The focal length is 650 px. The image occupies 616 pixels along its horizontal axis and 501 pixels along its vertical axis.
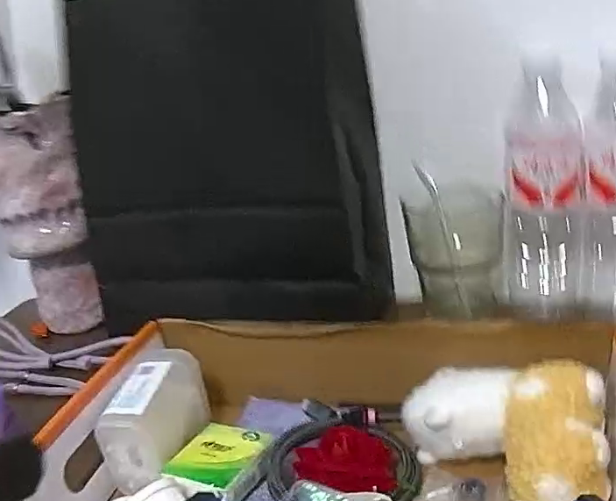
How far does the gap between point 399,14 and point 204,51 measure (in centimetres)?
16.3

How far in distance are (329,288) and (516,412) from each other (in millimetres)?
207

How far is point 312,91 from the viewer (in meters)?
0.454

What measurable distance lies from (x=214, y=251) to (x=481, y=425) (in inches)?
10.70

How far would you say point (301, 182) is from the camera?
482mm

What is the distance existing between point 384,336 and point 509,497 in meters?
0.139

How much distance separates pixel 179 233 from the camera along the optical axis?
537 millimetres

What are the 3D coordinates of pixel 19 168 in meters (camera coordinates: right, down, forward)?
(-0.275, -0.084, 0.576)

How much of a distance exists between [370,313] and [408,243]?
67mm

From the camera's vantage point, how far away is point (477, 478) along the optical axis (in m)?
0.345

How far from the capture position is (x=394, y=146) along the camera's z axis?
564 mm

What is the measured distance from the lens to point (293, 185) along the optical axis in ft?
1.592

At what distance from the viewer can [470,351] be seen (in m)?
0.394

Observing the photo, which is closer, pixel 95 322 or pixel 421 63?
pixel 421 63

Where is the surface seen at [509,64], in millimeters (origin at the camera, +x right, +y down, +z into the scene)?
(159, -156, 501)

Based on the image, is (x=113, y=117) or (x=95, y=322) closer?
(x=113, y=117)

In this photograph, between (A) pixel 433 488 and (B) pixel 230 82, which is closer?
(A) pixel 433 488

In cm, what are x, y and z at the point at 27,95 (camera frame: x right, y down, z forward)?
(-32.1, -18.4, 68.3)

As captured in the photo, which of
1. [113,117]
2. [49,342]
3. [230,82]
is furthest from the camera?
[49,342]

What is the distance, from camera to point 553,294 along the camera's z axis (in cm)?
52.2

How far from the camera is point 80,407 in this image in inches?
14.82

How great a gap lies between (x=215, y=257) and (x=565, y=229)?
0.926ft

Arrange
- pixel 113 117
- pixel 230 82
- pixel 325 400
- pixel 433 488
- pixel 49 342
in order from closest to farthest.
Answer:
pixel 433 488 < pixel 325 400 < pixel 230 82 < pixel 113 117 < pixel 49 342
